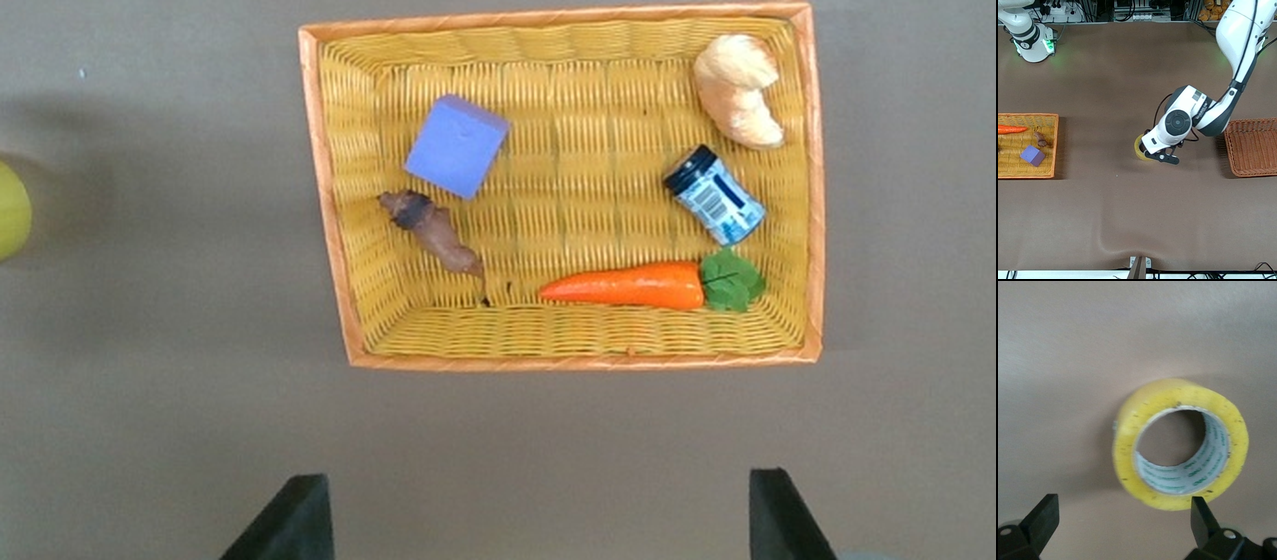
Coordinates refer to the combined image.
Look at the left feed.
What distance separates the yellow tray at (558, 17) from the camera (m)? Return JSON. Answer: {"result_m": 0.529}
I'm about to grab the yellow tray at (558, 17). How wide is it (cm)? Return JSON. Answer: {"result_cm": 39.3}
